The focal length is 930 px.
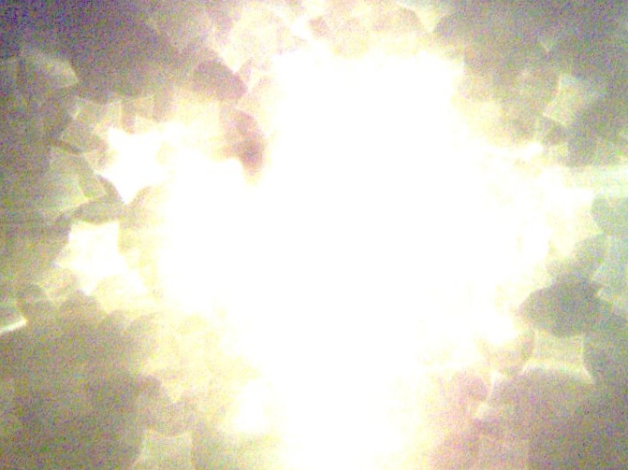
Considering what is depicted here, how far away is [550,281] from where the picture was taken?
10.3m

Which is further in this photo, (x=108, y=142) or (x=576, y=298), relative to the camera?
(x=108, y=142)

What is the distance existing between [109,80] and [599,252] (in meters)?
9.29

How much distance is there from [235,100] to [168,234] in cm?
750

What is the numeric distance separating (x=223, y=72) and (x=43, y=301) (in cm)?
964

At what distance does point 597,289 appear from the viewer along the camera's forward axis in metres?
9.88

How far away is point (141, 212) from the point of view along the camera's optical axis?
13.5 m

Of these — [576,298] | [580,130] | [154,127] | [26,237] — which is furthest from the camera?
[580,130]

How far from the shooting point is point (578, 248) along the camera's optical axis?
45.5ft

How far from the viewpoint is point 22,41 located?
654 inches

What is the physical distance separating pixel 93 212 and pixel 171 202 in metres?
1.28

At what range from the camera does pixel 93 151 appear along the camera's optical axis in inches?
719

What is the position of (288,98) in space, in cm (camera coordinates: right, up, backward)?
(-61, 313, -2189)

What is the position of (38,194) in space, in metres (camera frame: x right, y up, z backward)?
(-3.70, 0.53, -12.47)

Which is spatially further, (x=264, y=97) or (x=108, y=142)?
(x=264, y=97)

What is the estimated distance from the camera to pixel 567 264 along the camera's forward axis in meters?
11.7

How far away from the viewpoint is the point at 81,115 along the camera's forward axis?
16.8 m

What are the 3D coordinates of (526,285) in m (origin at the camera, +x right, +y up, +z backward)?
(2.27, -0.51, -10.05)

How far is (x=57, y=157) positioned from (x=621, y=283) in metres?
11.8

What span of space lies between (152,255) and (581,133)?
1655cm

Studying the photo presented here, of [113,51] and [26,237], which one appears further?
[113,51]

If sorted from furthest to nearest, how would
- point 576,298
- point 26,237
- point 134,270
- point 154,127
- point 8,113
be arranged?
point 154,127
point 8,113
point 26,237
point 134,270
point 576,298

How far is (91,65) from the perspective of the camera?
17279 millimetres
